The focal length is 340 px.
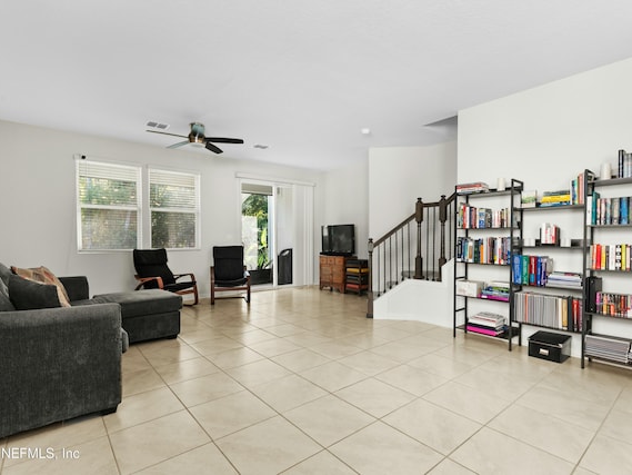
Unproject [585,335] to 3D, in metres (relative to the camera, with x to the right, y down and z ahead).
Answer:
(2.40, 0.87, 3.04)

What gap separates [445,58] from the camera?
117 inches

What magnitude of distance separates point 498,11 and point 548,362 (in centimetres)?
294

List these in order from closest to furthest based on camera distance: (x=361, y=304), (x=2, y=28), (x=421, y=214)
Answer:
(x=2, y=28), (x=421, y=214), (x=361, y=304)

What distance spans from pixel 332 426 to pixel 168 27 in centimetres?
299

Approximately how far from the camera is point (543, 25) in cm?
251

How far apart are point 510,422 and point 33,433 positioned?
2.84 meters

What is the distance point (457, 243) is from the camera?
4.01 m

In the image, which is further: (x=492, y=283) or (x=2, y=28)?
(x=492, y=283)

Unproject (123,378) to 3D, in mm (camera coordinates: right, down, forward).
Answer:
(-1545, 1133, 2707)

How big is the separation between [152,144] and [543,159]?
5.55m

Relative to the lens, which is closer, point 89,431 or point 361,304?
point 89,431

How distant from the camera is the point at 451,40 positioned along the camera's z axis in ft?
8.87

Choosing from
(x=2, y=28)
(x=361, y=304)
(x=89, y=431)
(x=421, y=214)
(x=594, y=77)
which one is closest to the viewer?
(x=89, y=431)

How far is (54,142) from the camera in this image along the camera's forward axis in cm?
491

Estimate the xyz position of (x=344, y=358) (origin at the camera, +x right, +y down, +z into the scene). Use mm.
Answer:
(268, 1127, 3162)

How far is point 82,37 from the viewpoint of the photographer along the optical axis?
104 inches

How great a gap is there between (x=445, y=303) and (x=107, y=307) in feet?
12.1

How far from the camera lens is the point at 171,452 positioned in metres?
1.78

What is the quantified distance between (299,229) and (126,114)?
13.8ft

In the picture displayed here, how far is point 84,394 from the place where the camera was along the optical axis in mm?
2069

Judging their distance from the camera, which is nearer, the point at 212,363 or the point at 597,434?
the point at 597,434

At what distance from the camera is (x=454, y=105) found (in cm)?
402
